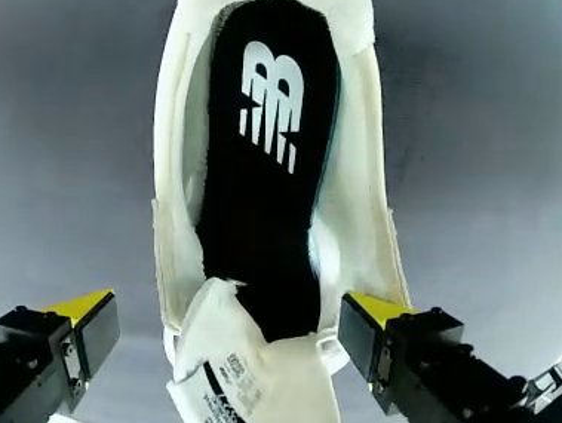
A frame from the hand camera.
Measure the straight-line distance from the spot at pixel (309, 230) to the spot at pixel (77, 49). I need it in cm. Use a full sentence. Between the spot at pixel (309, 230) and the spot at pixel (77, 49), the distance is 17 centimeters.
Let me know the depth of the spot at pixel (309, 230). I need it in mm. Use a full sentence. The spot at pixel (309, 230) has a depth from the camera of 155 millimeters.
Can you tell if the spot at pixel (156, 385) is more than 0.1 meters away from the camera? yes
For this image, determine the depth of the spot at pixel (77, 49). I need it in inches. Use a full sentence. The spot at pixel (77, 49) has a depth from the camera of 5 inches.
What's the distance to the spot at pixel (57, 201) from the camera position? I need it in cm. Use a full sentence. The spot at pixel (57, 201) lies at roughly 18 centimeters from the camera.
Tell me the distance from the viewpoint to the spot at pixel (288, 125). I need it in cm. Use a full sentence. The distance from the camera to the spot at pixel (288, 125) is 14 centimeters.
